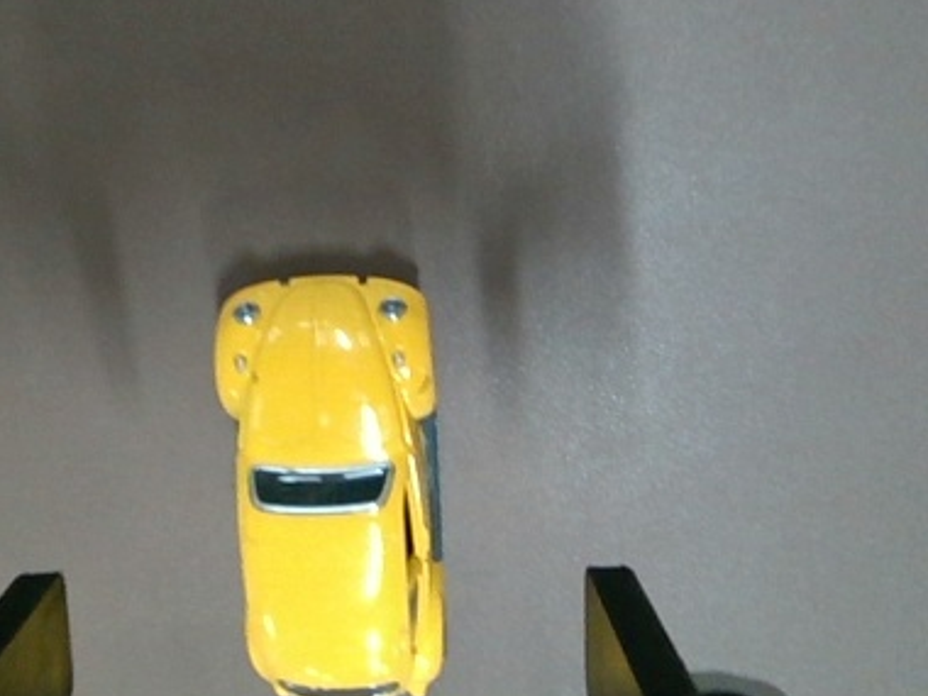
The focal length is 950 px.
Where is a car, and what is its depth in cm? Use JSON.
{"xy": [330, 487], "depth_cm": 17.6}
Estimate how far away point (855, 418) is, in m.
0.207
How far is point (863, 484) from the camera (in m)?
0.211
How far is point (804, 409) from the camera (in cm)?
20.8
